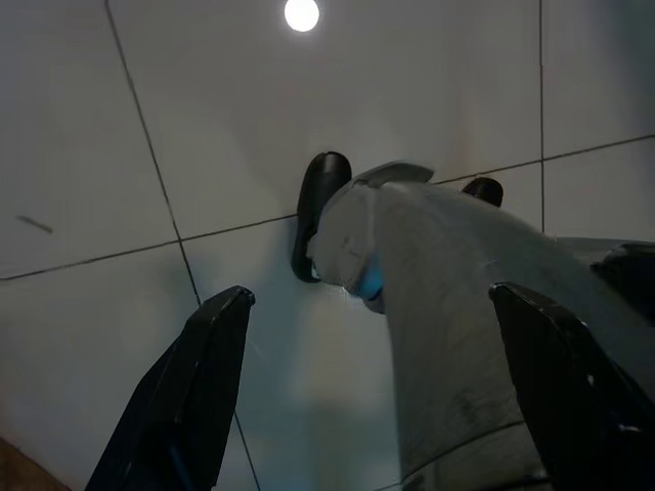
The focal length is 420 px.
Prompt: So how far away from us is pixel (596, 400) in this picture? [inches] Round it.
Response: About 3 in.

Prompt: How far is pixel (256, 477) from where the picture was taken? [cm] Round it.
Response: About 78 cm.

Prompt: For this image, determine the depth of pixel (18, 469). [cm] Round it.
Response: About 62 cm.

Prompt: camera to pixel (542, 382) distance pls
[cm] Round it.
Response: About 9 cm.

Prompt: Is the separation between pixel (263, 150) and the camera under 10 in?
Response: No.

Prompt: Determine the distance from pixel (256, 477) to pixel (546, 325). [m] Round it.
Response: About 0.83 m.

